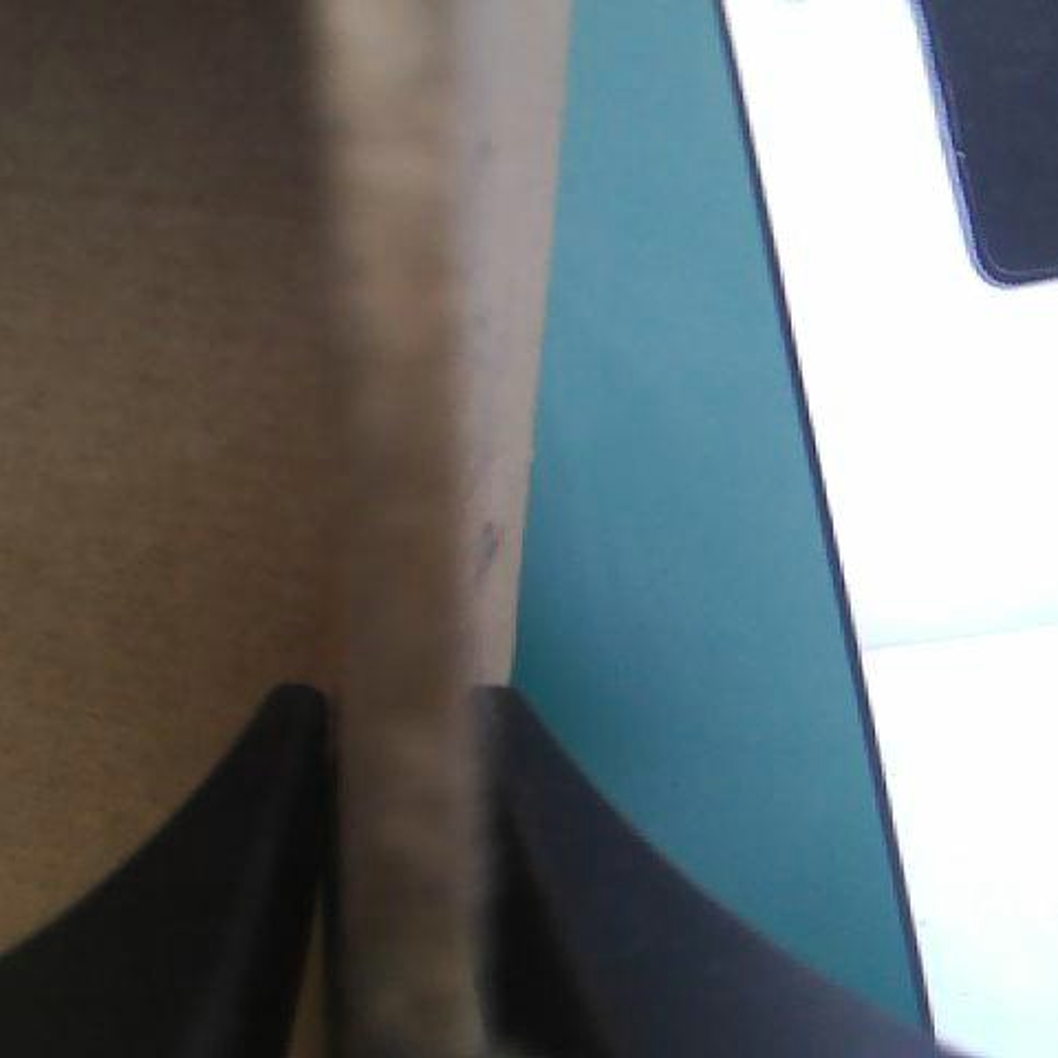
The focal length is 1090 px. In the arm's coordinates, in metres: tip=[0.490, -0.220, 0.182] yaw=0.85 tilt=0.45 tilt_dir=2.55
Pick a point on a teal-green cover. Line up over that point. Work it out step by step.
Teal-green cover: pixel (646, 541)
Spot straight below the gripper: (418, 675)
Gap right in the picture ≈ 0.047 m
Gap up in the picture ≈ 0.029 m
Picture right, in the arm's axes = (cos(yaw), sin(yaw)) = (cos(0.85), sin(0.85)) = (0.660, 0.751)
Picture up, in the arm's axes = (-sin(yaw), cos(yaw)) = (-0.751, 0.660)
Move = gap right * picture right + gap up * picture up = 0.047 * (0.660, 0.751) + 0.029 * (-0.751, 0.660) = (0.009, 0.054) m
Target = tip + move = (0.490, -0.220) + (0.009, 0.054) = (0.499, -0.166) m
Length of the move = sqrt(0.009^2 + 0.054^2) = 0.055 m
Lined up before the move (within 0.02 m)? 0.055 >= 0.02, so no
